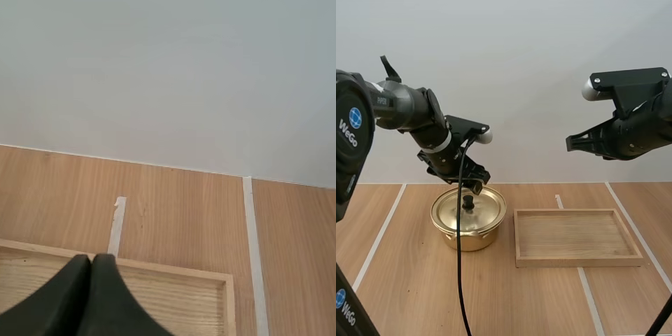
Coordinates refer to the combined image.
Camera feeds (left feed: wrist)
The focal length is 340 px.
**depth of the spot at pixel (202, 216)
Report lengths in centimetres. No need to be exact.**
Approximately 43 cm.

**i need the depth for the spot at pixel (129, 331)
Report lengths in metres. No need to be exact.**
It's 0.06 m away.

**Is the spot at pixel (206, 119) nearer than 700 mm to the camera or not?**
yep

